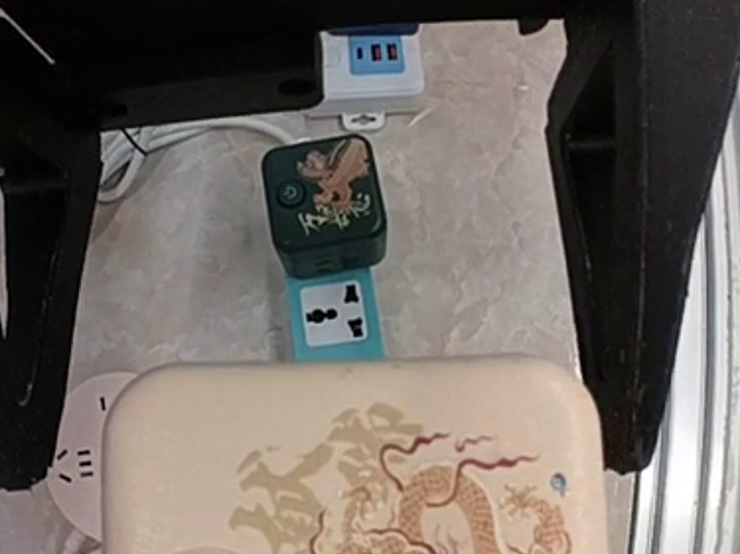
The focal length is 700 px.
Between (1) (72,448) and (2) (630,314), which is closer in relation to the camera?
(2) (630,314)

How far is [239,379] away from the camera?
0.073m

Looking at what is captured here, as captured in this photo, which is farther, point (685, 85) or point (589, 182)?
point (589, 182)

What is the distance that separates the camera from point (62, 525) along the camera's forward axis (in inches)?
15.18

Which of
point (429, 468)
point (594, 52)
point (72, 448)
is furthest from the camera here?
point (72, 448)

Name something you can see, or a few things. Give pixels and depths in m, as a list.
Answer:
- free socket (342, 316): 0.385 m
- cube (356, 547): 0.067 m

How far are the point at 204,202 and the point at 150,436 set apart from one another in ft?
1.246

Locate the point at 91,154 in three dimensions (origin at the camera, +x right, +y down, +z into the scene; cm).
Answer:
(-5.5, -2.4, 13.0)

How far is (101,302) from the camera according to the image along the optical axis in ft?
1.377

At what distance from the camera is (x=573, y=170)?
11.6 centimetres

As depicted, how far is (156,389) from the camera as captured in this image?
0.236ft

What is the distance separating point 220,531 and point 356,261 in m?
0.304

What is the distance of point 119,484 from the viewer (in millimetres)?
69

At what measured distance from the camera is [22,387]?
0.105m

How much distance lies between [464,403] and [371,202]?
270mm

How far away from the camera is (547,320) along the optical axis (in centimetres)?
41.6

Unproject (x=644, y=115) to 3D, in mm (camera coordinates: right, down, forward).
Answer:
(35, -20, 82)
